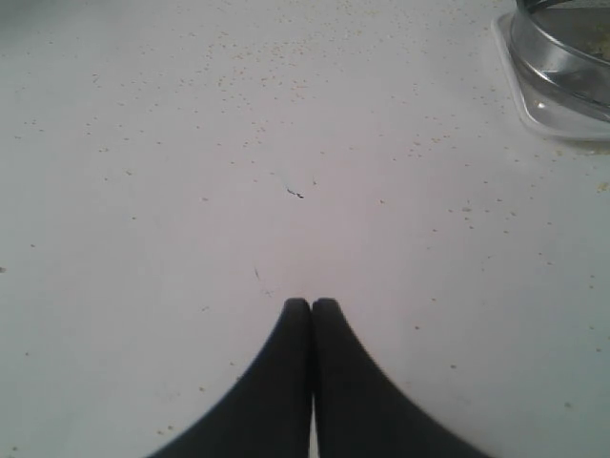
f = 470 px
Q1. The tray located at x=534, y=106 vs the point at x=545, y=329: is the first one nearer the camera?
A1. no

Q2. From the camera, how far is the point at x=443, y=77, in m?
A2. 0.41

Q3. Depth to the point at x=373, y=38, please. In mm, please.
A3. 464

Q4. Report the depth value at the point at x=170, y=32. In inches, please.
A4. 20

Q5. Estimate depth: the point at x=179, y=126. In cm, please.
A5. 39

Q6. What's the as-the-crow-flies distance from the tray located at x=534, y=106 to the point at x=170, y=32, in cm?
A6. 36

